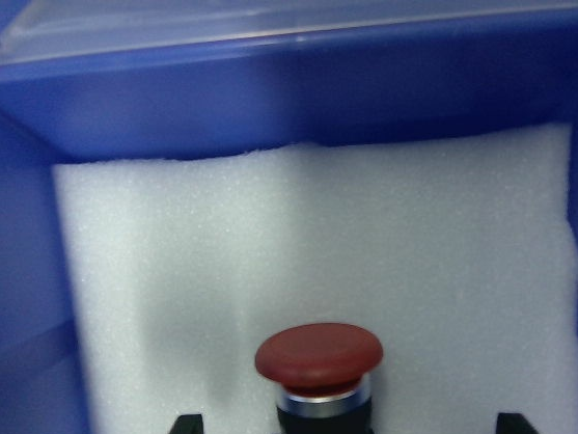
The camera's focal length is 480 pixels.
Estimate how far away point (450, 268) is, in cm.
16.3
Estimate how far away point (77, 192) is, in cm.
16.1
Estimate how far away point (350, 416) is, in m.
0.138
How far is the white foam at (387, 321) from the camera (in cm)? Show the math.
Real size ≈ 17.1 cm
Edge pixels: (82, 347), (576, 306)
Size in the image = √((576 - 82)² + (347 - 306)²) = 496 px
Distance = focal length × real size / size in the image = 480 × 17.1 / 496 = 16.5 cm
